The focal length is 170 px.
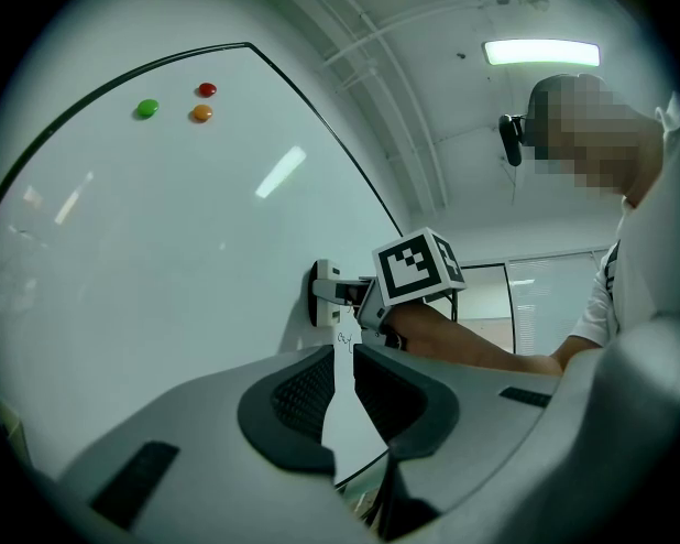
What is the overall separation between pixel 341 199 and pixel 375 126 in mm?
2107

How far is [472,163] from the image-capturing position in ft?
5.468

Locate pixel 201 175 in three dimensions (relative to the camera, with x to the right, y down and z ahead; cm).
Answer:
(-17.5, -12.0, 15.5)

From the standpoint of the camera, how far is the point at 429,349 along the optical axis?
155 millimetres

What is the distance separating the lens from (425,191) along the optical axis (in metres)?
2.089

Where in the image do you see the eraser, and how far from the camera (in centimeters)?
[320,297], 23.9 centimeters

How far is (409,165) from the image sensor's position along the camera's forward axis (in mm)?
1832

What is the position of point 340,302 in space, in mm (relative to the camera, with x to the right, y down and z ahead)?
(1, 38, 208)

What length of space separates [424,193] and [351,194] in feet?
7.626

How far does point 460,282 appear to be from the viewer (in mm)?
150

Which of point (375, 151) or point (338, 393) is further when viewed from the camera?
point (375, 151)

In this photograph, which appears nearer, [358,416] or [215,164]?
[215,164]

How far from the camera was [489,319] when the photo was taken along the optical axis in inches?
114.01

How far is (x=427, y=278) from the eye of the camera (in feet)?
0.454

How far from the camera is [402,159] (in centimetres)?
183.1

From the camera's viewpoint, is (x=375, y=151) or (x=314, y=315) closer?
(x=314, y=315)

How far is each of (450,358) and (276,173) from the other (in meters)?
0.351

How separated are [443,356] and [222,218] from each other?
30.1cm
